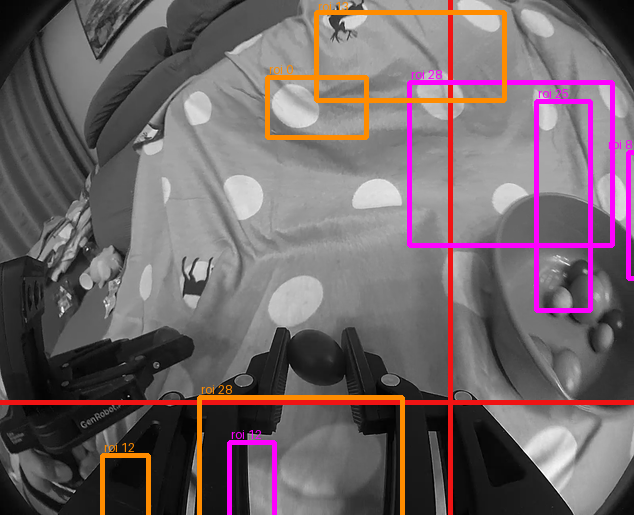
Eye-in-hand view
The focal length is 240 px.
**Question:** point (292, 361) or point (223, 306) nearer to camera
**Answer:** point (292, 361)

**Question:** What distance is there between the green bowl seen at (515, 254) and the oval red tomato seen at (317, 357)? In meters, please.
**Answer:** 0.203 m

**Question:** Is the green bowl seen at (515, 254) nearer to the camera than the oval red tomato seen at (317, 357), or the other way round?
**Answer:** the oval red tomato

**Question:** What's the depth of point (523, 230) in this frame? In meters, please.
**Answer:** 0.160 m

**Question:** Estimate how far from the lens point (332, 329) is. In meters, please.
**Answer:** 0.236 m

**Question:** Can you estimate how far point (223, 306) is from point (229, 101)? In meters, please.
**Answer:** 0.318 m

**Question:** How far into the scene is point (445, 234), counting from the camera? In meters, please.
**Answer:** 0.220 m

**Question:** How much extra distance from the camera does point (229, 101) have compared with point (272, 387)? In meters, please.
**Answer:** 0.224 m

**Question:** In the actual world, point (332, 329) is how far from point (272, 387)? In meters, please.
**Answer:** 0.162 m

